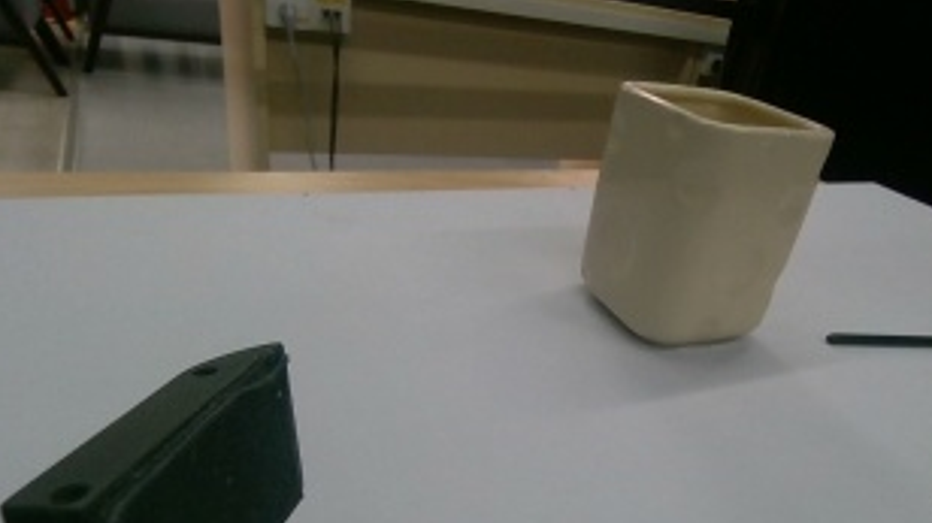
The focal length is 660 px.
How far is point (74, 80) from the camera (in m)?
2.808
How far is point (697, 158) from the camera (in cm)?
27.0
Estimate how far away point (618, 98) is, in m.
0.307
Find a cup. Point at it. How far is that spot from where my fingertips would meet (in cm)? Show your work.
Where the fingertips would meet: at (612, 371), depth ≈ 11.2 cm
Cup: at (712, 155), depth ≈ 26.8 cm
Ahead = object depth - fingertip depth = 26.8 - 11.2 = 15.6 cm
Right of the fingertips ≈ 5.5 cm
Down from the fingertips ≈ -8.5 cm
Distance = sqrt(ahead^2 + right^2 + down^2) = sqrt(15.6^2 + 5.5^2 + (-8.5)^2) = 18.6 cm
